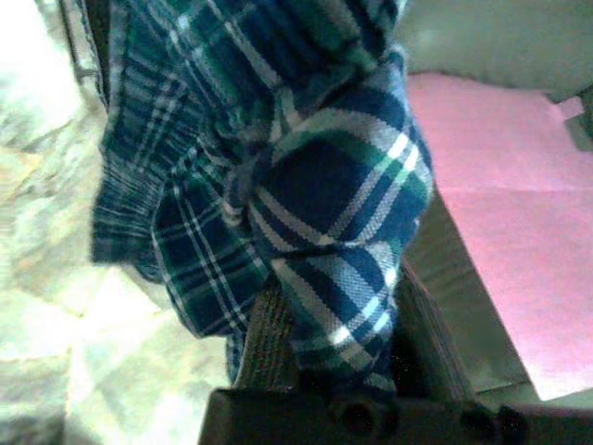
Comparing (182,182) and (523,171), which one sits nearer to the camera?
(182,182)

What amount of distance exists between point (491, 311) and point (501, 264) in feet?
0.217

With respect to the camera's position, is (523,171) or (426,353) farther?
(523,171)

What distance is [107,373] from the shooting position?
70.3 cm

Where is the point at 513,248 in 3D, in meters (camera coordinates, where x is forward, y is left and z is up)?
(0.499, -0.287, -0.043)

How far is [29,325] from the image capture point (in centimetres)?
72.9

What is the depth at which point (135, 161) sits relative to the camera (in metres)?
0.136

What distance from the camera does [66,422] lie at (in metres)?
0.652

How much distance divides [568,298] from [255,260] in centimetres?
50.5

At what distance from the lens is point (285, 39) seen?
0.199 feet

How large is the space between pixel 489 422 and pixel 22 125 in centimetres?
124.2

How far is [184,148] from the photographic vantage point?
0.133 meters

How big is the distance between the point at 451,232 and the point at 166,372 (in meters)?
0.577

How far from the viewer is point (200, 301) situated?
13.1 cm

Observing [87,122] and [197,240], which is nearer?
[197,240]

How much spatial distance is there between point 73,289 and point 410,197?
882 mm

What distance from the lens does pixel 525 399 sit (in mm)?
420

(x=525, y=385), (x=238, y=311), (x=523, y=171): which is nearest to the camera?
(x=238, y=311)

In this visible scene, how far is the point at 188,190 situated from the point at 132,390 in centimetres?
69.8

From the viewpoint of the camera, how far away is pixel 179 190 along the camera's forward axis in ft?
0.460

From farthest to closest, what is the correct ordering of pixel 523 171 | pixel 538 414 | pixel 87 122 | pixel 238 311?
pixel 87 122
pixel 523 171
pixel 238 311
pixel 538 414

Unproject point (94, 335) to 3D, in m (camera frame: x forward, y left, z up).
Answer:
(0.737, 0.400, -0.233)

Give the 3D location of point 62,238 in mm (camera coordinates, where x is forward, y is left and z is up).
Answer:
(836, 526, -49)
